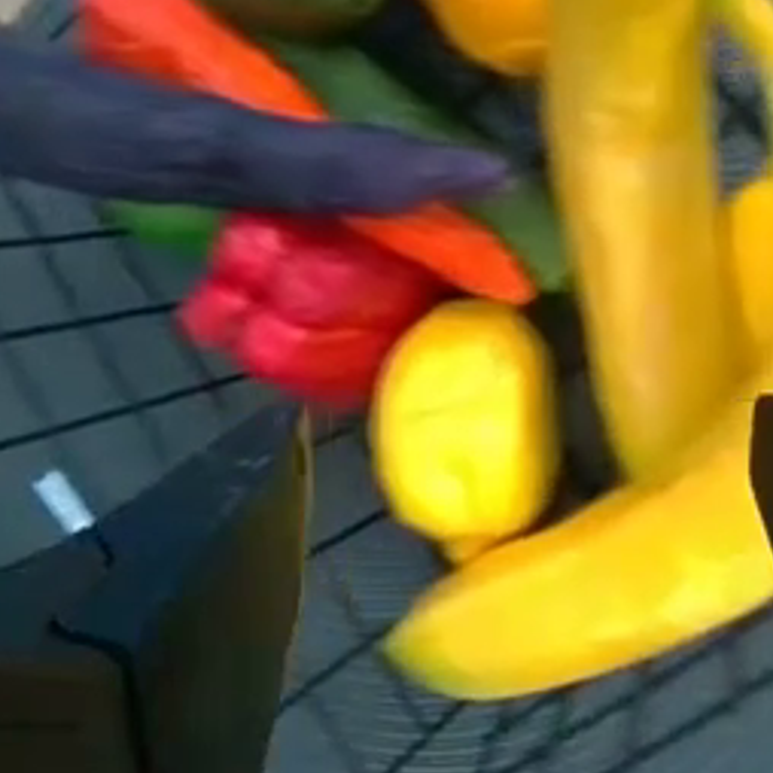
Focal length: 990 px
Input: gripper aperture needed for the red pepper at 308,299?
Output: Around 2.1 inches, I'd say.
